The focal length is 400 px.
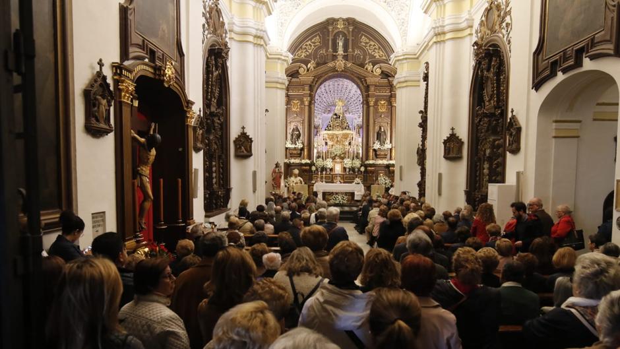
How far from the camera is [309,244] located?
159 inches

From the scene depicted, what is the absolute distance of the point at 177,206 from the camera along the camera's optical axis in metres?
8.30

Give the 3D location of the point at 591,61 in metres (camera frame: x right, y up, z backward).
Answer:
(4.57, 1.83, -6.55)

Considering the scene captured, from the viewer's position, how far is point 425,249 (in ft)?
12.9

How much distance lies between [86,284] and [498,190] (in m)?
8.61

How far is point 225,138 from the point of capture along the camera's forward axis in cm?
1263

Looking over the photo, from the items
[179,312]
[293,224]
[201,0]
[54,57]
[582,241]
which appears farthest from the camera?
[201,0]

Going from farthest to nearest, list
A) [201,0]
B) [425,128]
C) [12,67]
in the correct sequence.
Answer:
[425,128] > [201,0] > [12,67]

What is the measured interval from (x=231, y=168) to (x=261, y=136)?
2912mm

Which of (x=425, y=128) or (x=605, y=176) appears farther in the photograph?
(x=425, y=128)

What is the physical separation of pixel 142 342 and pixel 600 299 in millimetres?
2693

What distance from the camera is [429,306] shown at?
7.97 ft

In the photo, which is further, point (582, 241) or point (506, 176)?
point (506, 176)

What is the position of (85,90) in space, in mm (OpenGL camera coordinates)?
(-2694, 1013, -4832)

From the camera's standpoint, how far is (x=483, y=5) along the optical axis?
1162cm

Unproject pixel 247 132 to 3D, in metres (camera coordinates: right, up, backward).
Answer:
(-2.13, 1.44, -13.76)

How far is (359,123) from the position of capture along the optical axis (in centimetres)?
2653

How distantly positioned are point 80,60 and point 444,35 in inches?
463

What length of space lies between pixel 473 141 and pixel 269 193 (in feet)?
37.4

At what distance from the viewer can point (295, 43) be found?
82.3 feet

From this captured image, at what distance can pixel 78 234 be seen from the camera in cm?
389

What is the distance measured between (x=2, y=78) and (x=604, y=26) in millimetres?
7492

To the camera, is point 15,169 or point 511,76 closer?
point 15,169
